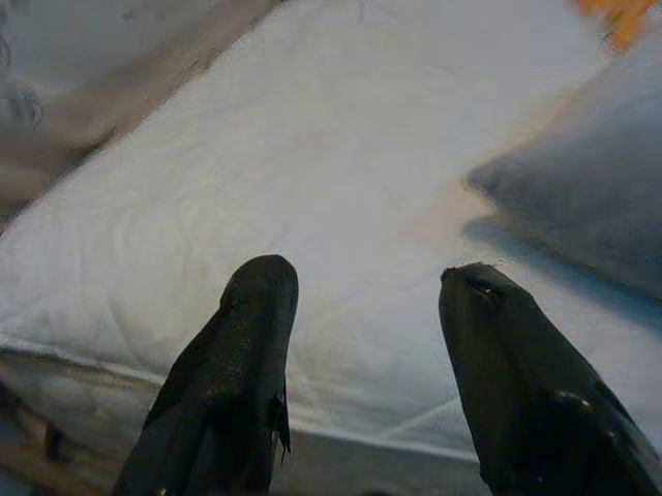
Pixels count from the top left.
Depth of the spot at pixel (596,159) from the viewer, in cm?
~28.9 cm

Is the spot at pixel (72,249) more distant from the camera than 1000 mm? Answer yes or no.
No

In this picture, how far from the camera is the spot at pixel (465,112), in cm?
~56.7 cm

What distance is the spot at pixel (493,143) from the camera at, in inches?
~20.0 in

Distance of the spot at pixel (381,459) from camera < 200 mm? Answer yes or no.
No

